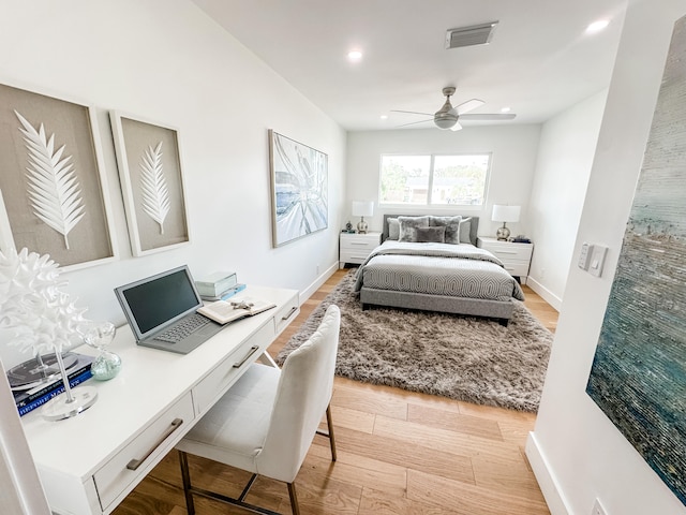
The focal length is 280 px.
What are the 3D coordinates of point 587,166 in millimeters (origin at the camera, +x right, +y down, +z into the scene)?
(2589, -957, 2996)

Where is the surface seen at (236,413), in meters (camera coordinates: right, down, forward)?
(-0.44, 0.64, 1.16)

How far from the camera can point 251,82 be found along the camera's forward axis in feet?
7.13

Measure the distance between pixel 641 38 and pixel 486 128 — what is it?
4.00 metres

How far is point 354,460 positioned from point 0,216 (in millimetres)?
1761

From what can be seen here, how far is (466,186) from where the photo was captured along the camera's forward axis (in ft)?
15.8

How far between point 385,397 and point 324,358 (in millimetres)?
1189

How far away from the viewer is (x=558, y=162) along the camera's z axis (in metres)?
3.69

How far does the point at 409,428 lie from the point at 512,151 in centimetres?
447

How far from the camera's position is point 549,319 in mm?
3176

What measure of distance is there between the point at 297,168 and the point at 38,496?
113 inches

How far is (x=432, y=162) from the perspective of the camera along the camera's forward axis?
4840mm

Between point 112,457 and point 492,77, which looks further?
point 492,77

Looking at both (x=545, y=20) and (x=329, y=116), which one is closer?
(x=545, y=20)

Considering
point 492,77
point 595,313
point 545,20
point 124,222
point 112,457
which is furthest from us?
point 492,77

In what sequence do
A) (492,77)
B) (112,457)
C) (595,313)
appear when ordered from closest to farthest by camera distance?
1. (112,457)
2. (595,313)
3. (492,77)

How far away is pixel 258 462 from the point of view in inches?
39.7

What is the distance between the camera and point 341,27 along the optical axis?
1832 mm

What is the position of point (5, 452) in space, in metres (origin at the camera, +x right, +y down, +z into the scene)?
(-0.45, 0.26, 0.38)

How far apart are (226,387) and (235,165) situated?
1537mm

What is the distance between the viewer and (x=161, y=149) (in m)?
1.44

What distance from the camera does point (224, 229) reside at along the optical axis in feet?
6.48

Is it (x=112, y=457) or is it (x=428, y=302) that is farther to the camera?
(x=428, y=302)
